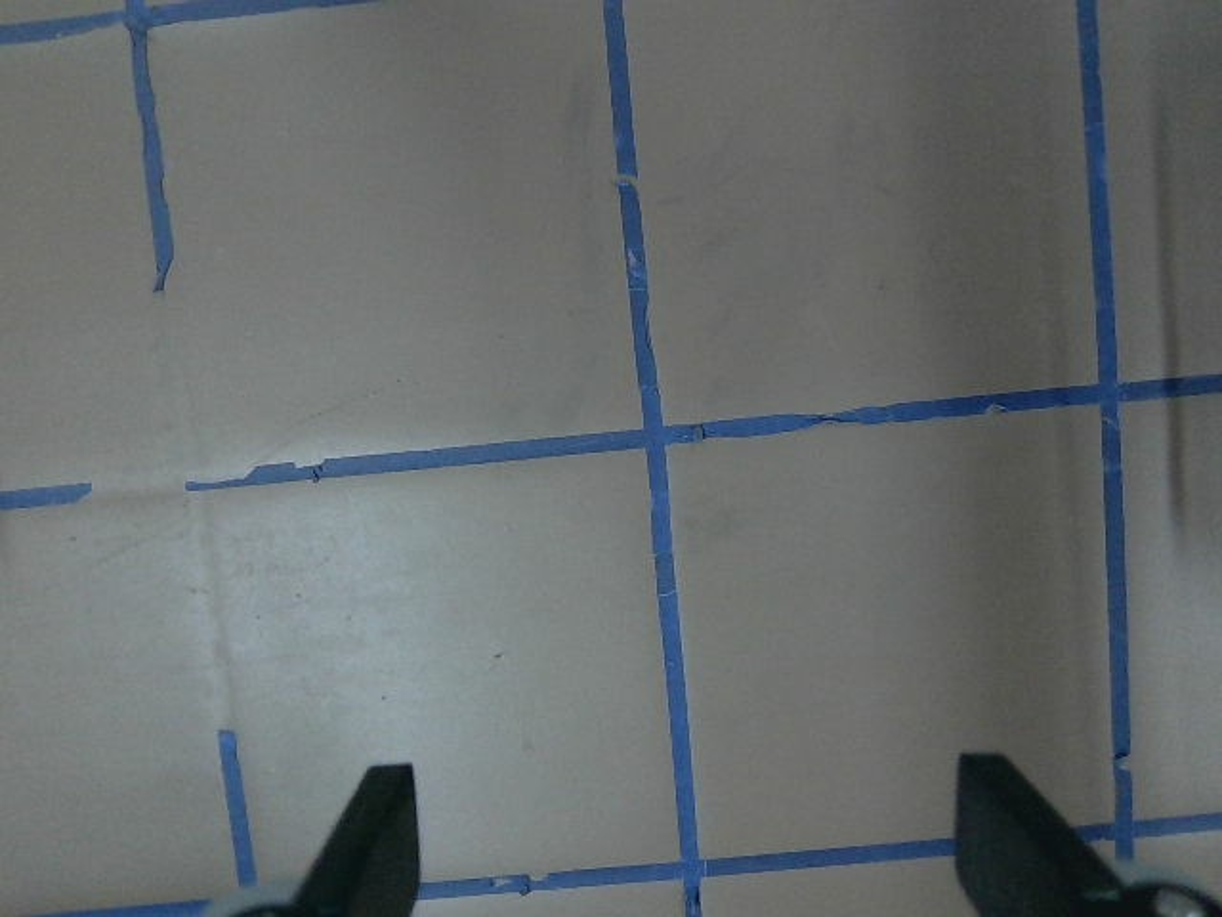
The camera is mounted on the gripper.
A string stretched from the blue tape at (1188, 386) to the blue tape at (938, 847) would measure 28.0 centimetres.
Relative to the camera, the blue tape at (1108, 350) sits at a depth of 46.0 centimetres.
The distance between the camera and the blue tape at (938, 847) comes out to 48.7 centimetres.
